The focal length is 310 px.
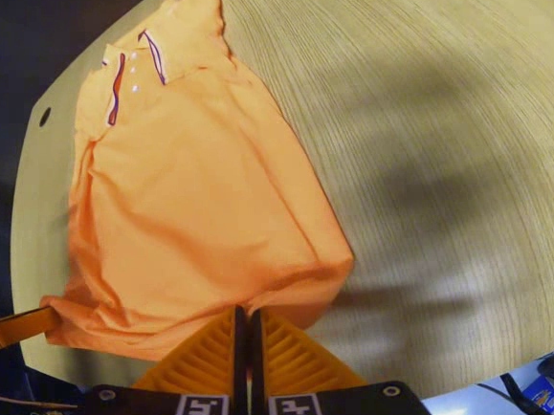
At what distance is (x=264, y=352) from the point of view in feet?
0.349

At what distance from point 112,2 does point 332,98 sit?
0.567 m

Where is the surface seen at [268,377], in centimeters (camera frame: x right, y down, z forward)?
(-0.1, 6.6, 9.1)

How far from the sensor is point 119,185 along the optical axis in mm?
274

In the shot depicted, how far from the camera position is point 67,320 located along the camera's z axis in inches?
9.02

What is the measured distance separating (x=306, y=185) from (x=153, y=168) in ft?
0.477

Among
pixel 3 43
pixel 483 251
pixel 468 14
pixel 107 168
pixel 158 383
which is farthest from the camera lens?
pixel 3 43

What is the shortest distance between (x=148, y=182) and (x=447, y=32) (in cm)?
29.8

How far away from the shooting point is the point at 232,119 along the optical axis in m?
0.235

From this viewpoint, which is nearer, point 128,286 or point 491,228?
point 491,228

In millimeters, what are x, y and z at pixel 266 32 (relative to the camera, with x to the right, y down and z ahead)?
(-5, -195, 261)

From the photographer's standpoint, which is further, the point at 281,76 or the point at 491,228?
the point at 281,76

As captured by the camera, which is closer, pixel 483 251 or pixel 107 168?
pixel 483 251

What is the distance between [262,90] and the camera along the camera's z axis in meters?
0.234

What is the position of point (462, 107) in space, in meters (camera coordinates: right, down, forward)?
(0.128, -0.072, 0.170)

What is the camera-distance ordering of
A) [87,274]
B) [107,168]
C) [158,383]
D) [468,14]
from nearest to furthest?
[158,383]
[468,14]
[87,274]
[107,168]

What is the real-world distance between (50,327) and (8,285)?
3.383 feet

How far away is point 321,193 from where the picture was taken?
7.74 inches

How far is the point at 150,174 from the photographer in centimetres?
26.0

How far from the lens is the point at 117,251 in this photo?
9.79 inches

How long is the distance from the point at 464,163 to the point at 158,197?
0.769 feet

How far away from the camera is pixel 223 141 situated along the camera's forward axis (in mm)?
233

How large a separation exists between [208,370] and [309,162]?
0.518ft
